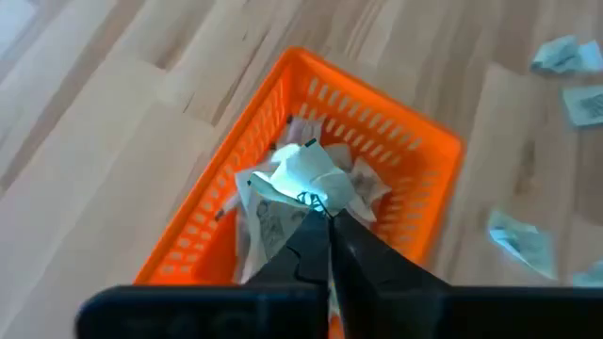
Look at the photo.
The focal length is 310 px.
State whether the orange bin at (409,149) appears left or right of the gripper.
right
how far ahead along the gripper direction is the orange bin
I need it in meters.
0.086m
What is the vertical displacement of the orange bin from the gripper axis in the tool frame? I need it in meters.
up: 0.005m
